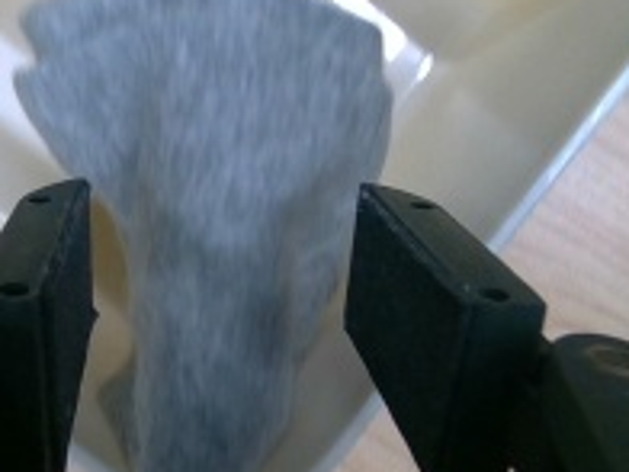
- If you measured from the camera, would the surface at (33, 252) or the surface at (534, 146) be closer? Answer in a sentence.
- That would be the surface at (33, 252).
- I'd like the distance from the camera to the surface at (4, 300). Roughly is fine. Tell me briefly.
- About 6cm.
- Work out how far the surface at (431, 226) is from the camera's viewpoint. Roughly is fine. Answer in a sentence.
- The camera is 9cm from the surface at (431, 226).
